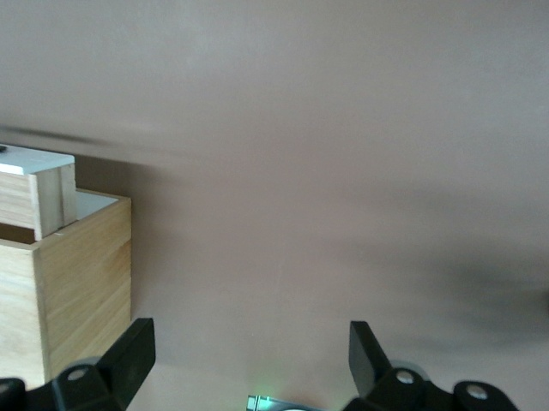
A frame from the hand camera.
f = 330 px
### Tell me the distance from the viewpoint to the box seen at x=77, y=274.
Looks like 44.2 centimeters.

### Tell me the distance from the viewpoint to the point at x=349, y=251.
Looks like 53.1 centimeters.

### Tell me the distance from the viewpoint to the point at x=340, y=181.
Looks like 49.9 centimeters.

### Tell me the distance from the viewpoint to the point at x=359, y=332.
Looks like 13.5 centimeters.

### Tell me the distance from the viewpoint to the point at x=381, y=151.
Looks like 47.8 centimeters.

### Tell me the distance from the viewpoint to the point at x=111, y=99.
Looks like 50.5 centimeters.

